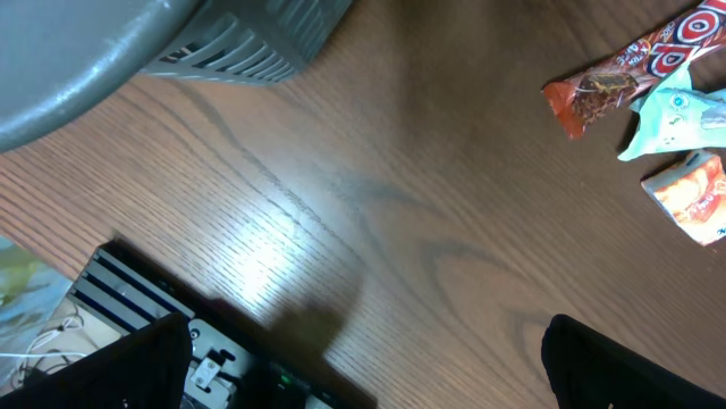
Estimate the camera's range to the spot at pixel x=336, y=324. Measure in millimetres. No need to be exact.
355 millimetres
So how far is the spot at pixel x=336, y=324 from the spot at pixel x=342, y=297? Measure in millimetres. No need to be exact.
29 millimetres
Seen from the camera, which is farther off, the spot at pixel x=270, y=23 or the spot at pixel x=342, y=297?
the spot at pixel x=342, y=297
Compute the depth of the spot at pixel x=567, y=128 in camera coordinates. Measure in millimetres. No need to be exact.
305 millimetres
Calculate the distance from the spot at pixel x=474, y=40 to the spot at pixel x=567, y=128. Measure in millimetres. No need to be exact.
108 millimetres
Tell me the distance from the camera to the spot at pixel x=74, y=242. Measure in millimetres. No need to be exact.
344 millimetres
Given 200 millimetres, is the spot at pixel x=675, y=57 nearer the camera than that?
no
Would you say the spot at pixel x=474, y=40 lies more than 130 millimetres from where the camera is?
yes
